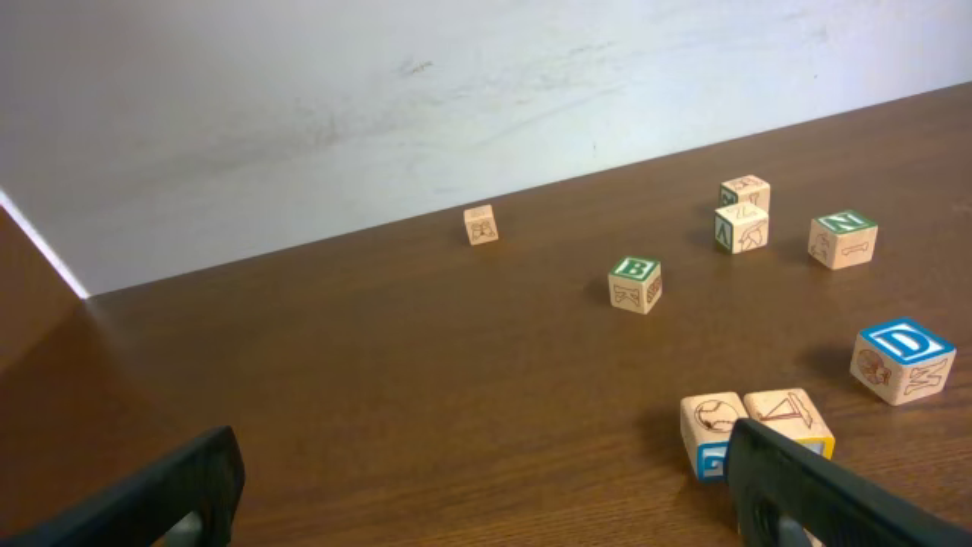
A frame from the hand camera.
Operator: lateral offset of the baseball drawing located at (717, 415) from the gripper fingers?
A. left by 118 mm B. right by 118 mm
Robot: B. right by 118 mm
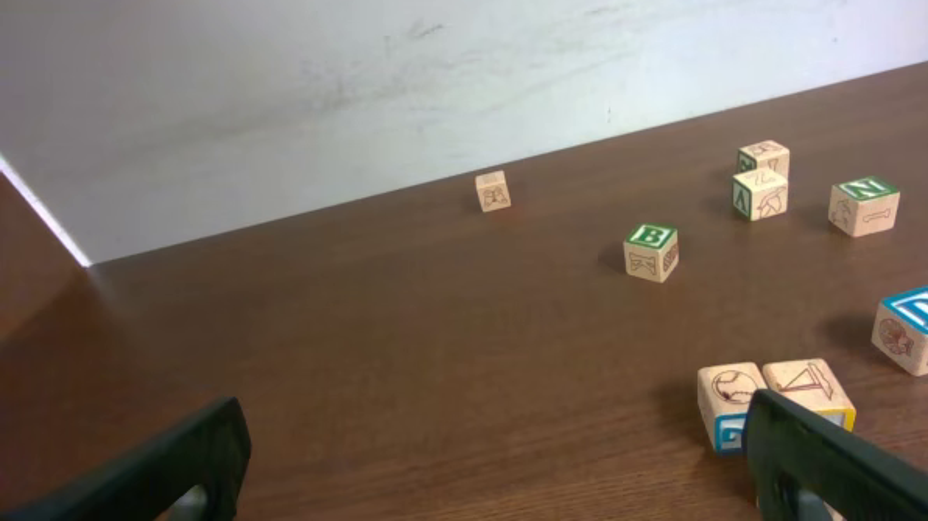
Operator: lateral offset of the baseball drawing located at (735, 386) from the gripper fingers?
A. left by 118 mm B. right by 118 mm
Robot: B. right by 118 mm
